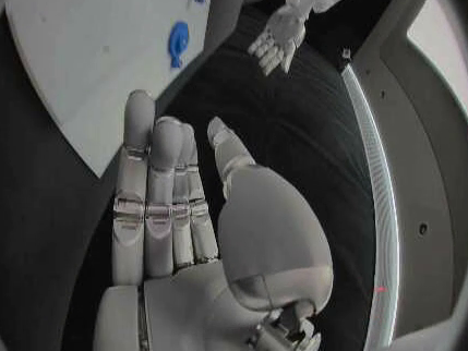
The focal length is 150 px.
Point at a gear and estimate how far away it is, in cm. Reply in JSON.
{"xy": [178, 40], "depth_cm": 23.2}
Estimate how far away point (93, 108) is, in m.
0.140
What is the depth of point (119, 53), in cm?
13.9
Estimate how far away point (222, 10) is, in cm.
38.1
